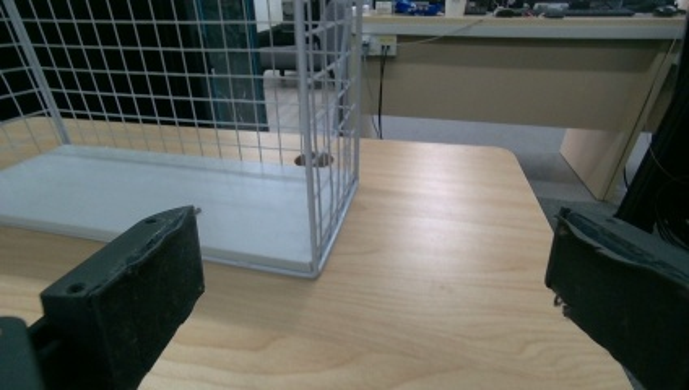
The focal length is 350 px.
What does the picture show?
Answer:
A white wire rack with a pale base stands on a light wooden table, with two dark gripper fingers in the foreground.
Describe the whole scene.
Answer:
Two dark gripper fingers reach in from the lower left and right over a light wood-grain table. A white wire mesh rack with a flat pale base stands on the left side of the table. Behind it are another desk, some cables and a grey floor in what looks like an office or lab.
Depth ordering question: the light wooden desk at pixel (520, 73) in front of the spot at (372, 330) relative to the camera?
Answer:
Nope.
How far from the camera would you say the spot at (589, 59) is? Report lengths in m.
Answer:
Its depth is about 1.414 m.
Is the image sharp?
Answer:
No, it's slightly soft and grainy.
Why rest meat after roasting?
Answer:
Resting helps the meat hold on to its juices when it's cut.
